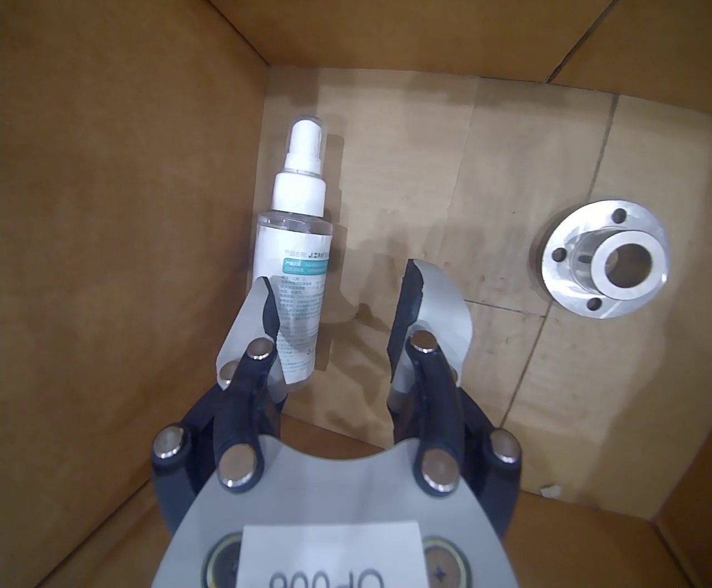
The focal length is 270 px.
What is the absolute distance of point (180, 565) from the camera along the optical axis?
0.046 meters

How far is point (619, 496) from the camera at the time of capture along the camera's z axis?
184 mm
